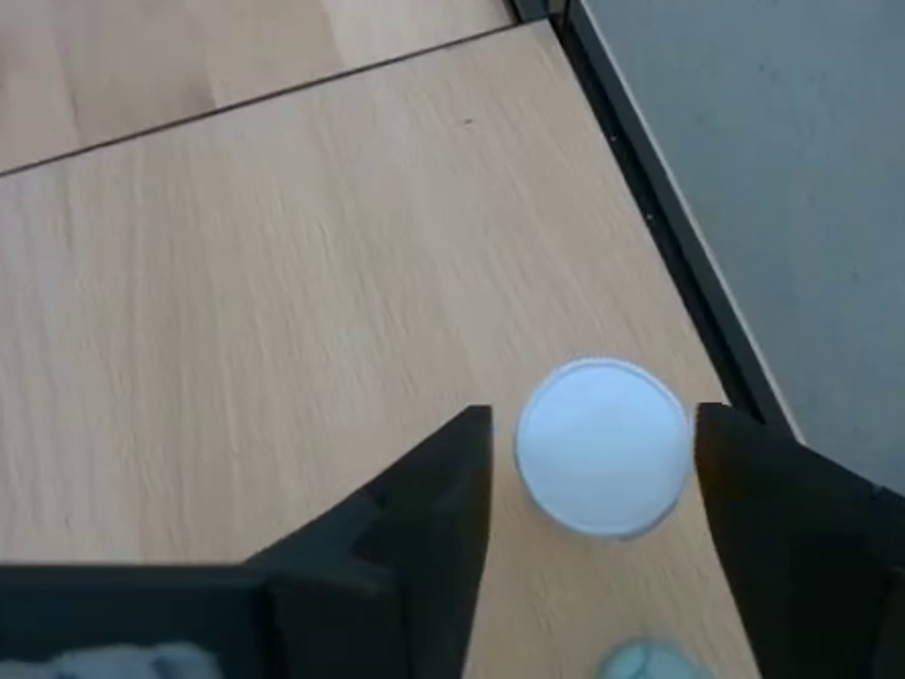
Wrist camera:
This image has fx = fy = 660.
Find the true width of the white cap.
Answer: 1.0 inches.
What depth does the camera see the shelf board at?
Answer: 6.4 inches.
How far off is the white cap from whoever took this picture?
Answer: 3.7 inches.
